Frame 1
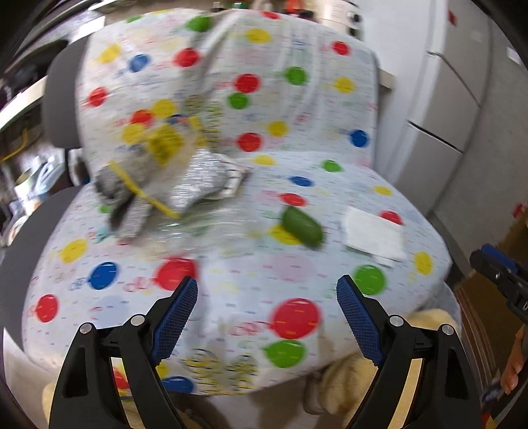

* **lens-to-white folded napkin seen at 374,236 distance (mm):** 275
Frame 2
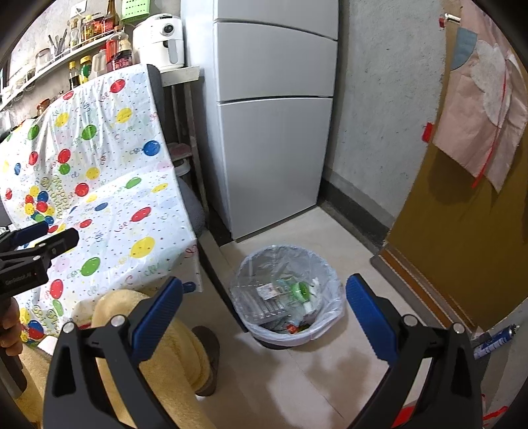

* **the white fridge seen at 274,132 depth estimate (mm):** 669
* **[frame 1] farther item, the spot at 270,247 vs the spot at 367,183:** spot at 367,183
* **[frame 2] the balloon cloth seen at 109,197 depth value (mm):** 439
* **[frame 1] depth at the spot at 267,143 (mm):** 411
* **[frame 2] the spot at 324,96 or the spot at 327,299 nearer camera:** spot at 327,299
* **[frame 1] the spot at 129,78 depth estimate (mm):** 232
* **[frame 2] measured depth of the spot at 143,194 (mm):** 431
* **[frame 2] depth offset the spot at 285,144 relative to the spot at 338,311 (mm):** 325
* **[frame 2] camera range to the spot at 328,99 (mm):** 694
